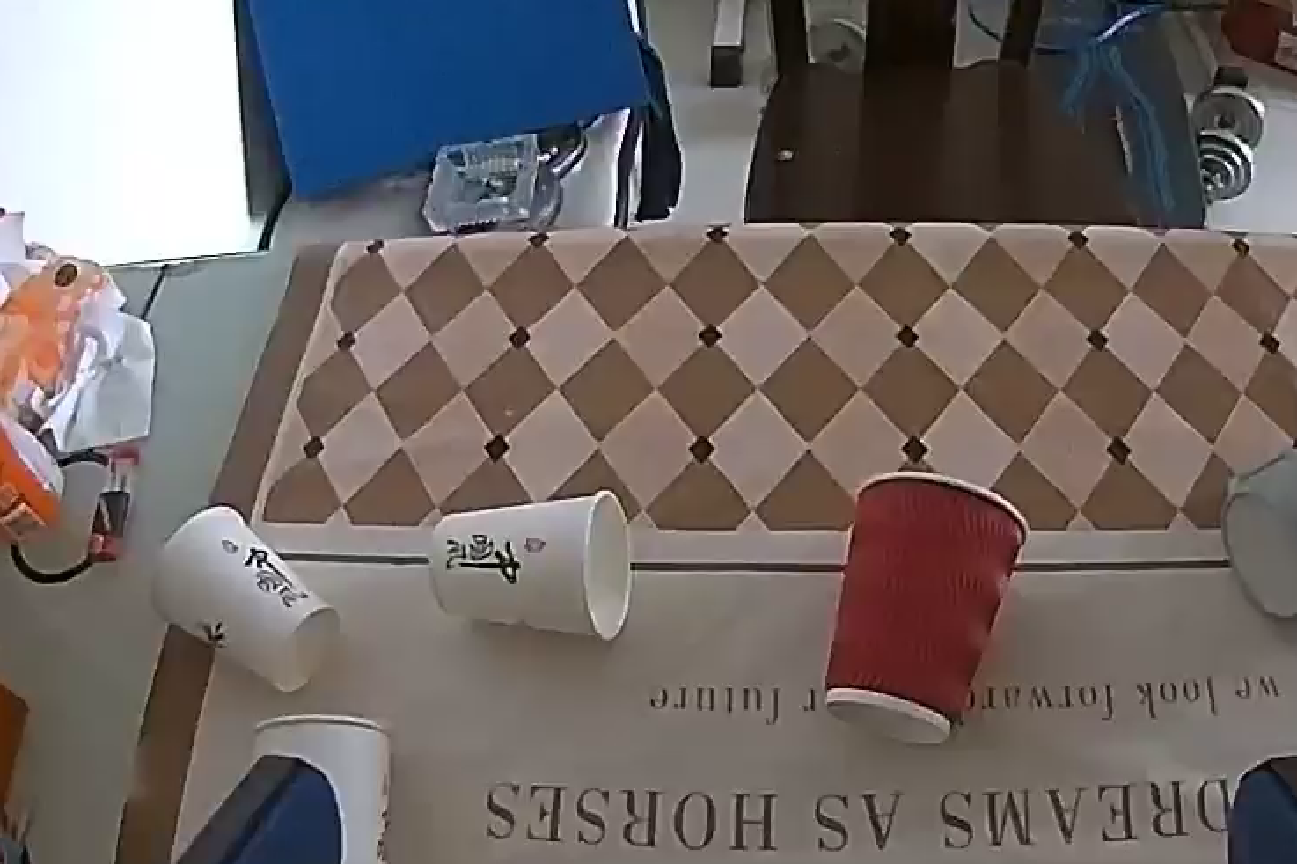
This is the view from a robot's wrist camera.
> Consider the red ribbed paper cup seen at column 931, row 544. Is the white printed cup seen at column 345, row 750 to its right or its left in the image?
1. right 2. left
2
> Vertically in the image, from the red ribbed paper cup seen at column 931, row 544 to the white printed cup seen at column 345, row 750: up or down?
1. down 2. up
1
> Is the red ribbed paper cup seen at column 931, row 544 narrow enough to fit between gripper fingers that open to 13 cm?
1. No 2. Yes
2
